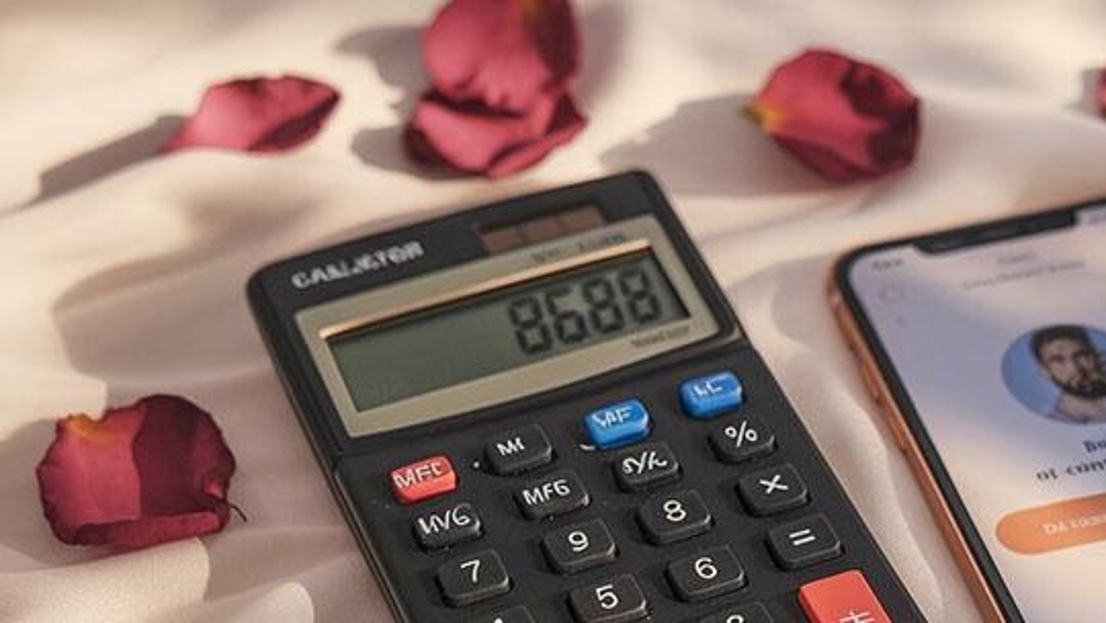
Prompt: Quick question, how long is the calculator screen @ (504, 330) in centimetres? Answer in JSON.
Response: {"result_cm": 6.7}

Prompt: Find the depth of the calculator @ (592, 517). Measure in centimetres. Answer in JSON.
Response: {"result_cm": 62.8}

